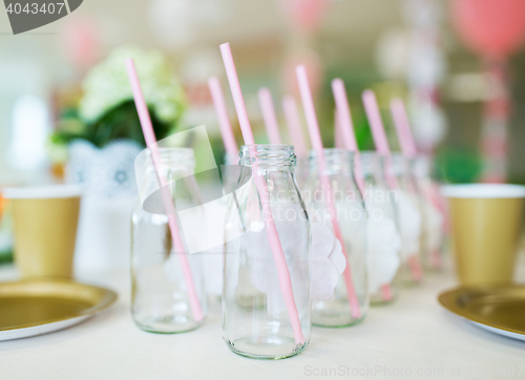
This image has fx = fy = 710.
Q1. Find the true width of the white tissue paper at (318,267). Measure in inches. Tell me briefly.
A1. Measured across, the white tissue paper at (318,267) comes to 2.8 inches.

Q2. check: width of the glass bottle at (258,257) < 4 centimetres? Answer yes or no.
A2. no

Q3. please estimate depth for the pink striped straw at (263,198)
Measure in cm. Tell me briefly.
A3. In this image, the depth of the pink striped straw at (263,198) is roughly 48.9 centimetres.

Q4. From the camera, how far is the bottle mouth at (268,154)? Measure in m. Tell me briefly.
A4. Measured from the camera, the bottle mouth at (268,154) is 0.487 metres away.

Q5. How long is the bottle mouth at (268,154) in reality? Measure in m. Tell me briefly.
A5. The object referred to as the bottle mouth at (268,154) is roughly 0.038 metres long.

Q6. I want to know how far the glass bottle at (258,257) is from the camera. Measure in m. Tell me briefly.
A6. From the viewpoint of this photo, the glass bottle at (258,257) is 0.495 metres away.

